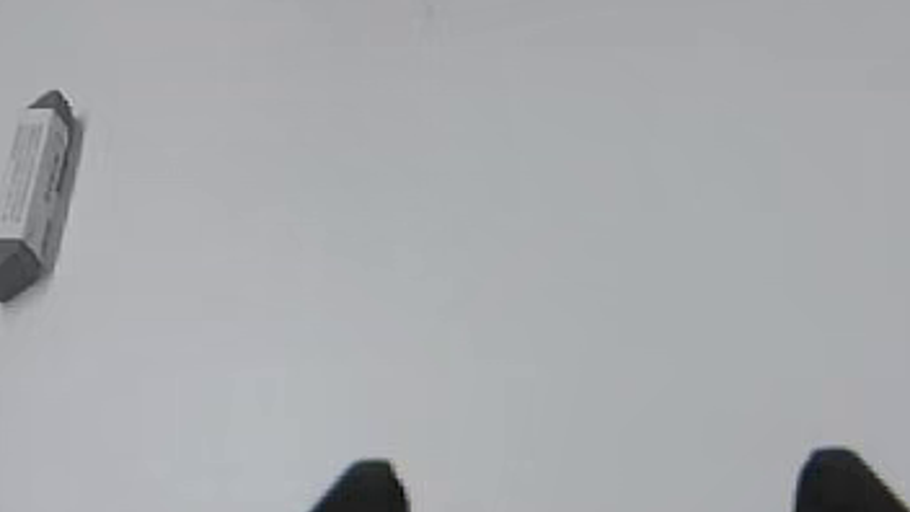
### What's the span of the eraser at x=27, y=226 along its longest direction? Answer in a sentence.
The longest visible dimension of the eraser at x=27, y=226 is 64 mm.

